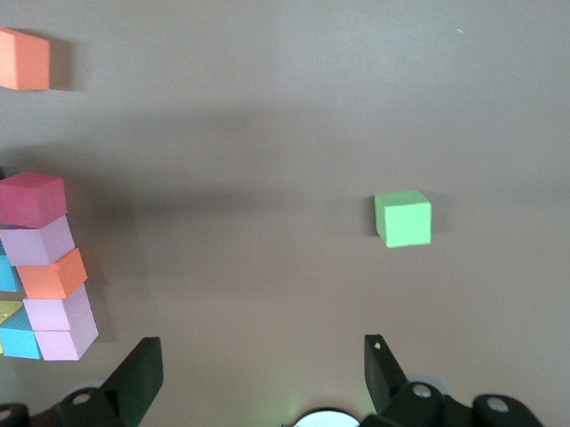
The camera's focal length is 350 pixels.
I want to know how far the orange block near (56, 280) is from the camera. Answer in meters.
0.514

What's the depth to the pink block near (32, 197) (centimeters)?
46.4

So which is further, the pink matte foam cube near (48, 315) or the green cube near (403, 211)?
pink matte foam cube

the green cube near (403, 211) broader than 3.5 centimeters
Yes.

